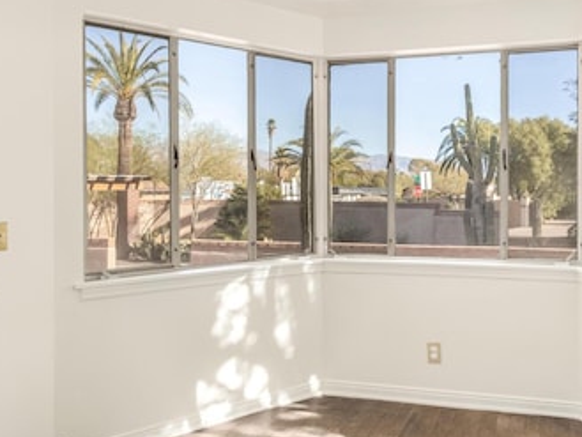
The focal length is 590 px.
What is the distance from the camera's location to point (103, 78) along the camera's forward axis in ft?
10.8

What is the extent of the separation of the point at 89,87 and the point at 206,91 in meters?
0.68

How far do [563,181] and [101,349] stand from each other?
2.83 metres

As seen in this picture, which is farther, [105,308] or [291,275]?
[291,275]

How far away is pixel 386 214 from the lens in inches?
159

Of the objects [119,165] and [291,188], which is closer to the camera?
[119,165]

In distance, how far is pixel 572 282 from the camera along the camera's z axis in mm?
3385

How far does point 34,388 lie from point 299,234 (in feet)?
5.87

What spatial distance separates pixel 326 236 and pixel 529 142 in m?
1.52

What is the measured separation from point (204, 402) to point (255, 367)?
38 cm

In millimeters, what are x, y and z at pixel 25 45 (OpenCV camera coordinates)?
(-1208, -810, 2939)

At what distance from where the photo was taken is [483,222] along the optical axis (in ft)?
12.3

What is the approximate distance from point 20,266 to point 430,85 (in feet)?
8.54

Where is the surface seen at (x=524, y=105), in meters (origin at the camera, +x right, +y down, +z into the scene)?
(1.51, -0.73, 3.60)

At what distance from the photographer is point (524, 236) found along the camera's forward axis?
11.9 ft

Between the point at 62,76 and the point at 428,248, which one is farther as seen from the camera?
the point at 428,248

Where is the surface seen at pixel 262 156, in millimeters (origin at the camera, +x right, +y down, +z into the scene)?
(-170, -411, 3941)

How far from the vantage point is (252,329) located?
12.4 feet

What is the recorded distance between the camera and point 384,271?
3892 mm

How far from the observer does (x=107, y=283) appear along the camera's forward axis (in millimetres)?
3239

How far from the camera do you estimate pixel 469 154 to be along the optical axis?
3761 mm
